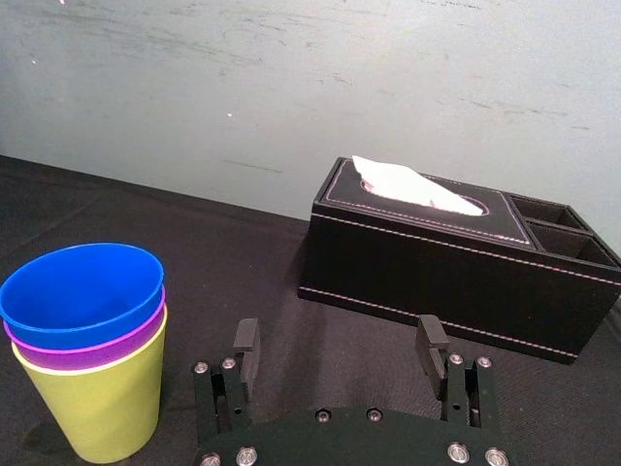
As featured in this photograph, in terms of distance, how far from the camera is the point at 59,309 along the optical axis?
0.188 metres

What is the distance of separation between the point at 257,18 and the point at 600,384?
0.652 m

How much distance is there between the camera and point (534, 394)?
287mm

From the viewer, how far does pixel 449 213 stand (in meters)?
0.321

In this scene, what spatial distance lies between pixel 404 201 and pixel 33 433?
0.296 metres

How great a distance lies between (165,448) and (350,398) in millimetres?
119

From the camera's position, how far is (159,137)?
2.463ft

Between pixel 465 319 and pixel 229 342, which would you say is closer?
pixel 229 342

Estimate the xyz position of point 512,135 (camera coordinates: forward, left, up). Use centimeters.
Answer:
(61.7, -32.3, 16.9)

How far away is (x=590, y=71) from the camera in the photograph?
0.555 meters

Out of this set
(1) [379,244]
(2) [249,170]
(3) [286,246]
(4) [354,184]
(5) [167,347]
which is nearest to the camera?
(5) [167,347]

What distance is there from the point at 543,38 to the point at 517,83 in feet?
0.211

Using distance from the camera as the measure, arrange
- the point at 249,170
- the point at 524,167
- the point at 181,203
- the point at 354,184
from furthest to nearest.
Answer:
the point at 249,170
the point at 524,167
the point at 181,203
the point at 354,184

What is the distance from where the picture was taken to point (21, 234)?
0.366m

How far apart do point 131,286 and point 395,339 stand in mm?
209

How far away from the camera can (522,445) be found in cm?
24.7

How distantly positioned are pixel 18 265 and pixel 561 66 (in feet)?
2.355

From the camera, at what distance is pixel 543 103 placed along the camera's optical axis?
1.923 ft

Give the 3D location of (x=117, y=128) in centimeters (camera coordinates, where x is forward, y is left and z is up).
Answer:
(76.1, 39.4, 22.2)

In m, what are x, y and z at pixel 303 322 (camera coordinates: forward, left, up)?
(0.319, 0.009, -0.070)

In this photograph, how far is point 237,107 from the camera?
69.1 centimetres

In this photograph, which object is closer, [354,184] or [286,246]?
[354,184]

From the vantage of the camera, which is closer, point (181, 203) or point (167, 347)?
point (167, 347)
